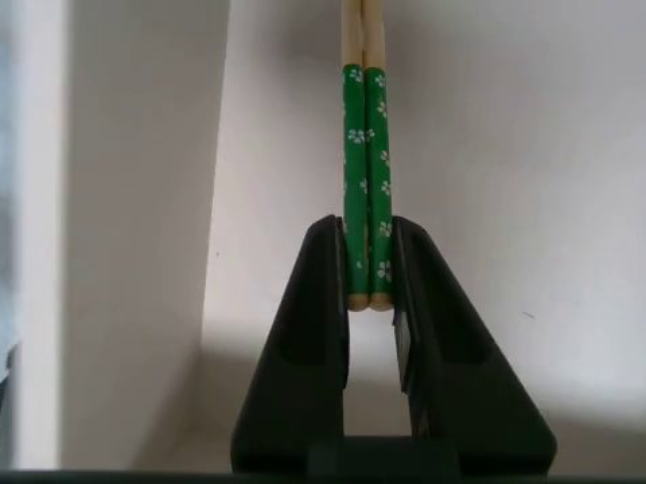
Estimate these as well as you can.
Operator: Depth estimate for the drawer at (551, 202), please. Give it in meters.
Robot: roughly 0.263 meters
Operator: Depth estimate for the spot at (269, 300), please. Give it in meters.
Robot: roughly 0.300 meters
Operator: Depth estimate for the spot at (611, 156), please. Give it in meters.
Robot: roughly 0.254 meters
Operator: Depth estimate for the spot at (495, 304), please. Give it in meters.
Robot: roughly 0.279 meters
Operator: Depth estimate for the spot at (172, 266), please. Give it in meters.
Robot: roughly 0.247 meters
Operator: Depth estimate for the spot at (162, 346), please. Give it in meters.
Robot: roughly 0.250 meters
